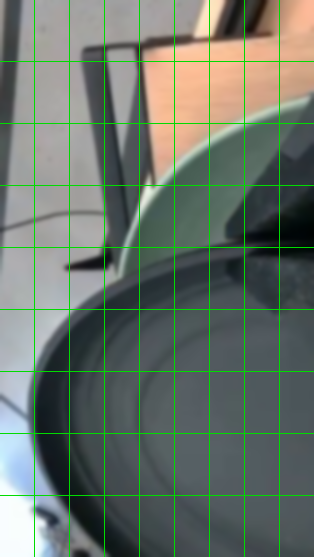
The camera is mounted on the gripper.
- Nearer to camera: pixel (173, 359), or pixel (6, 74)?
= pixel (173, 359)
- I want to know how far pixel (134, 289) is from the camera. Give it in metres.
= 0.12
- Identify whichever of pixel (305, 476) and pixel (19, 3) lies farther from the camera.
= pixel (19, 3)
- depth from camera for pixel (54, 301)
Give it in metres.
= 1.98
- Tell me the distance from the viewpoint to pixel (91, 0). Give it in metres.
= 1.24
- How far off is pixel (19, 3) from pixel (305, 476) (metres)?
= 1.61
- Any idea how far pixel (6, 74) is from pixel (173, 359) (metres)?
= 1.65
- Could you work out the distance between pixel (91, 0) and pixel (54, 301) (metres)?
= 1.19
